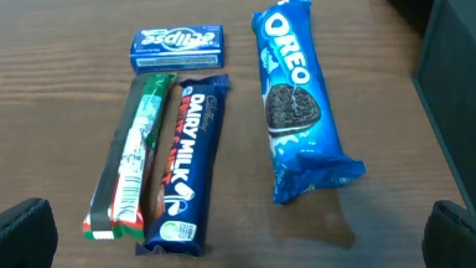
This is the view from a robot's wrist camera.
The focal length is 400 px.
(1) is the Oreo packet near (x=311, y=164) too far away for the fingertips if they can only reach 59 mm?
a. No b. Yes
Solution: b.
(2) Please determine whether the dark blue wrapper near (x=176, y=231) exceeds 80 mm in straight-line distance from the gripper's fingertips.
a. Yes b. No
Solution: a.
